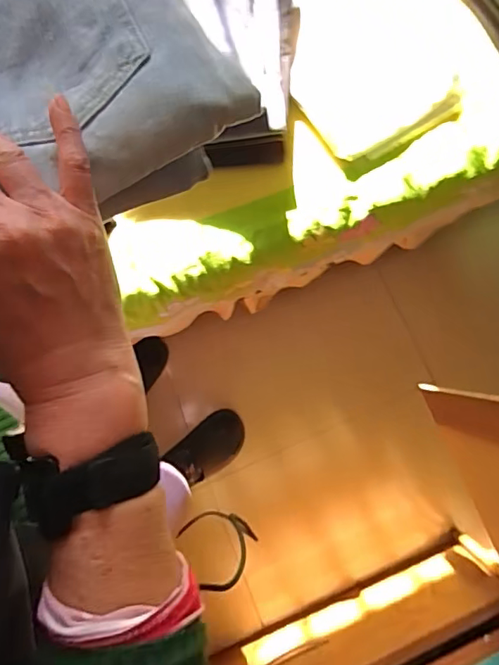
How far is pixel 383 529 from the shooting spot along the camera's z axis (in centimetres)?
156.5

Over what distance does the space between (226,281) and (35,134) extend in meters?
0.628

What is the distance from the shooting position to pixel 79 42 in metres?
0.273

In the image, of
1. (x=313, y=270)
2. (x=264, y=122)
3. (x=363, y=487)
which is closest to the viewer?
(x=264, y=122)

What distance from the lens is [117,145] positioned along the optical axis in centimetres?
27.1

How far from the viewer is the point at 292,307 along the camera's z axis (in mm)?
1973

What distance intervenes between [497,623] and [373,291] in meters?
1.074

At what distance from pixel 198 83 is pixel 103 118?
60 mm

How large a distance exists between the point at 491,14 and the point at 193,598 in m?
0.985

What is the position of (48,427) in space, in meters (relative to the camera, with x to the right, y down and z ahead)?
(-0.096, 0.040, 0.256)

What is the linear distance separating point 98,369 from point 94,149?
0.387 feet

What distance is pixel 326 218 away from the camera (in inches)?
33.04

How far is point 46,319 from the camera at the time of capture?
0.809ft

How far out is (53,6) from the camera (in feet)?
0.889

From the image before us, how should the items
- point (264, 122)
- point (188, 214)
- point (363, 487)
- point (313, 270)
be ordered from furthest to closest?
point (363, 487)
point (313, 270)
point (188, 214)
point (264, 122)

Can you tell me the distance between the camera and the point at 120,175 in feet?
0.914

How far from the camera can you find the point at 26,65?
0.276 metres

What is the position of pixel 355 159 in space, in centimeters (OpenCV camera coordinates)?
(17.5, -29.8, 82.5)

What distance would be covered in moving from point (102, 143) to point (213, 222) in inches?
22.29

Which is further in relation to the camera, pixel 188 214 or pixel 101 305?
pixel 188 214

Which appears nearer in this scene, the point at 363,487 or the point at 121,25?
the point at 121,25

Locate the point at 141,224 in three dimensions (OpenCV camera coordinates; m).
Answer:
(-0.178, -0.187, 0.823)

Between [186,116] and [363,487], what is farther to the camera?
[363,487]
